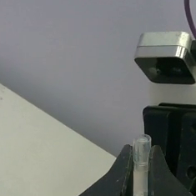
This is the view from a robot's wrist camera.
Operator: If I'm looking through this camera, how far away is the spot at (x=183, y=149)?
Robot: Looks like 23.1 cm.
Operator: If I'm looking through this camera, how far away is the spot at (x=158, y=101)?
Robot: Looks like 26.8 cm.
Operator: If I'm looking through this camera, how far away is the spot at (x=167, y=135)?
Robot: Looks like 24.3 cm.
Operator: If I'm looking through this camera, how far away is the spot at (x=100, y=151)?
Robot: Looks like 80.3 cm.
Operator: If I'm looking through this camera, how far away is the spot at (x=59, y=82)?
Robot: Looks like 84.7 cm.
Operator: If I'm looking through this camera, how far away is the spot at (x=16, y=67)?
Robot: Looks like 87.3 cm.
